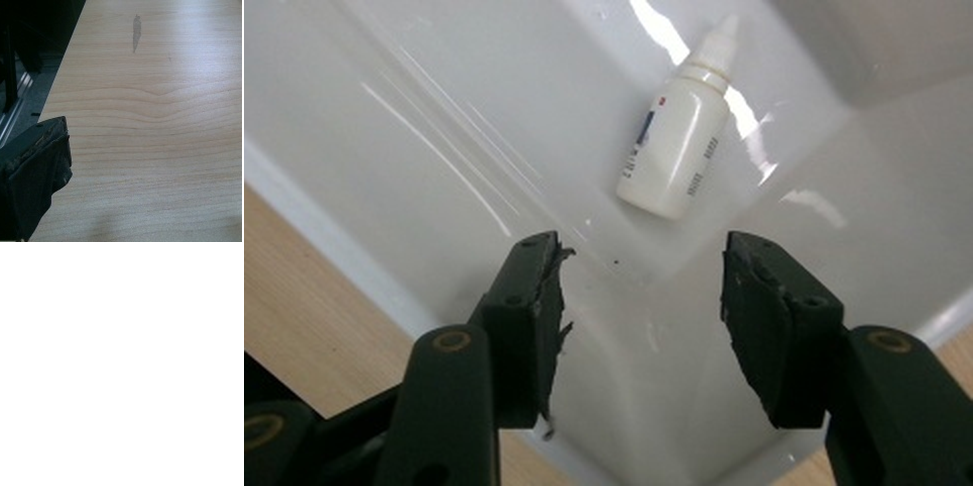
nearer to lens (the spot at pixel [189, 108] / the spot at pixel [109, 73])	the spot at pixel [189, 108]
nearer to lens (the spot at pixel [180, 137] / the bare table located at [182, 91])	the spot at pixel [180, 137]
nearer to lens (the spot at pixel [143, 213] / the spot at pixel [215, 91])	the spot at pixel [143, 213]
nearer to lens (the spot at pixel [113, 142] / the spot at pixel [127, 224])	the spot at pixel [127, 224]
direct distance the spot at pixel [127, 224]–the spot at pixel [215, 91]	117 mm
